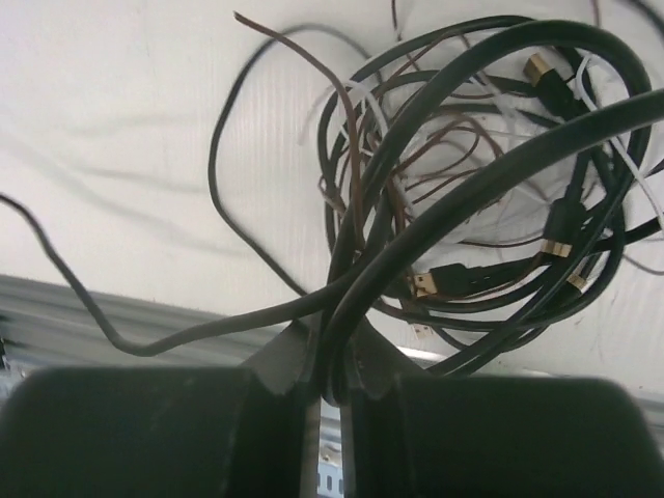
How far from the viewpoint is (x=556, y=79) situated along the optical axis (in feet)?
0.679

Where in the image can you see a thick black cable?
[358, 297]

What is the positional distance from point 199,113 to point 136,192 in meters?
0.090

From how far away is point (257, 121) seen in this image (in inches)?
10.83

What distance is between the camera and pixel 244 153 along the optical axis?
0.937 feet

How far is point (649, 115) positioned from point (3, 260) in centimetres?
51.0

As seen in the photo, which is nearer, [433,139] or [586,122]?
[586,122]

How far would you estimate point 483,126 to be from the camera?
0.230m

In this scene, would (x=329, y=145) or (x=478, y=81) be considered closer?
(x=478, y=81)

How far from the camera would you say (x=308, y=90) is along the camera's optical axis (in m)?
0.258

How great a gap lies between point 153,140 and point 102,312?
18.2cm

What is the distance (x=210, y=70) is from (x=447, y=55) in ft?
0.513

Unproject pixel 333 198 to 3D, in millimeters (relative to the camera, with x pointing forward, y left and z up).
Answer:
(263, 0, 36)

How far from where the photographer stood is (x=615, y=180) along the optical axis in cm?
19.7

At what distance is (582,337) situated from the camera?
0.255 m

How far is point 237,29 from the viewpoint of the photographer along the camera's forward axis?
260 millimetres

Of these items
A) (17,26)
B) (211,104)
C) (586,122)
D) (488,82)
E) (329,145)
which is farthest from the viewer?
(17,26)

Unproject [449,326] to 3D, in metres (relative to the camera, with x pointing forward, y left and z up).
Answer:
(0.258, -0.074, -0.046)
